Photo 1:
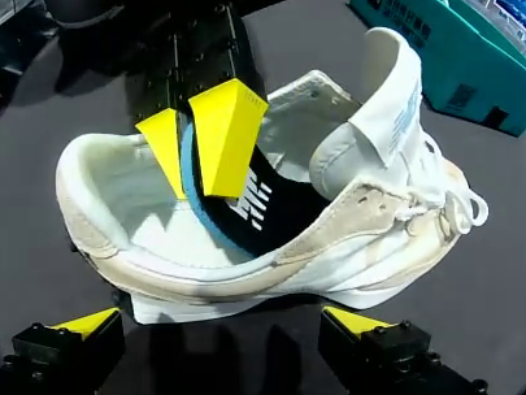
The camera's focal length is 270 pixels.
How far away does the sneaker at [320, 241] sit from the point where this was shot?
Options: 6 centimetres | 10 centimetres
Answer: 10 centimetres
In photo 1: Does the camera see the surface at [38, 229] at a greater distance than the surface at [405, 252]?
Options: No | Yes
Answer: Yes
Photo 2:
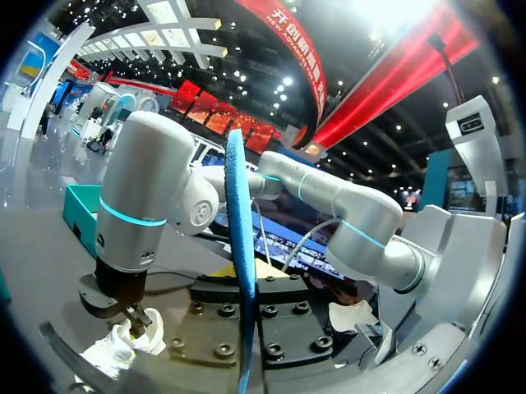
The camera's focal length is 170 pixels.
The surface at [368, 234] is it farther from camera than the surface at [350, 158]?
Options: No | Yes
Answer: No
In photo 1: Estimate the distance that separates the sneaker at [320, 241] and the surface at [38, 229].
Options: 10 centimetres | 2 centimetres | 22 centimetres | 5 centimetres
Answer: 22 centimetres
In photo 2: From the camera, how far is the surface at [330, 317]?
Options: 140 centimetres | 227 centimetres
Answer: 140 centimetres
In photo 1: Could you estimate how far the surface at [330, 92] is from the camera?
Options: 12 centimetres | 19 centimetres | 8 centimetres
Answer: 12 centimetres
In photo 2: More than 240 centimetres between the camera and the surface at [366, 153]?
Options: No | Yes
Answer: Yes
